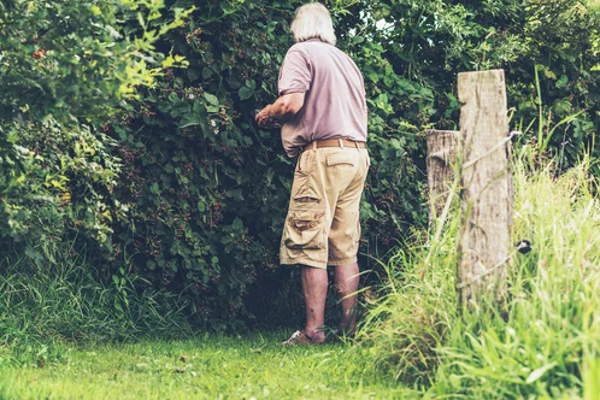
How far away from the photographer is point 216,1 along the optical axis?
39.3 feet

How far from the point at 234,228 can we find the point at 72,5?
163 inches

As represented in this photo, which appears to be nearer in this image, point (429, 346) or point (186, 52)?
point (429, 346)

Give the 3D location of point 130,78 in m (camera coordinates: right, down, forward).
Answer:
(-0.79, -0.57, 8.11)

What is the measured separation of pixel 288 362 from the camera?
10224 millimetres

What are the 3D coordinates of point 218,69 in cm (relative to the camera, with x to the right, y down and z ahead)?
(-57, -92, 1224)

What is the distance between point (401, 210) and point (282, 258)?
2152mm

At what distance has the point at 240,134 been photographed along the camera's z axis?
491 inches

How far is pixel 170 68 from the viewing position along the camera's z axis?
1206 cm

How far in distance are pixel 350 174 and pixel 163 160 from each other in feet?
4.33

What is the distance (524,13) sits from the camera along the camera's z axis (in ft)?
48.8

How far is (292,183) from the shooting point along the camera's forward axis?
12875 mm

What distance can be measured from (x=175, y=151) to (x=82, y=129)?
1.11 meters

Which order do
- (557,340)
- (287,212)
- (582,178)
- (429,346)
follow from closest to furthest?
1. (557,340)
2. (429,346)
3. (582,178)
4. (287,212)

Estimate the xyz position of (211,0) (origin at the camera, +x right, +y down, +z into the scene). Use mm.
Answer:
(-613, -1381, 12006)

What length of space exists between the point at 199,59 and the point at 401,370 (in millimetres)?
4197

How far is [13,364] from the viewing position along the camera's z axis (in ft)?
31.4

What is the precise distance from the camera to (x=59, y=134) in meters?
11.0

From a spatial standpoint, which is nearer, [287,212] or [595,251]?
[595,251]

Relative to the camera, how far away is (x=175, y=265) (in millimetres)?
12132

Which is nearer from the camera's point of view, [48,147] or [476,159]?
[476,159]

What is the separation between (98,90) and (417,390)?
6.88ft

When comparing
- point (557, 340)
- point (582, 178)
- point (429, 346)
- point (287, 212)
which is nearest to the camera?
point (557, 340)
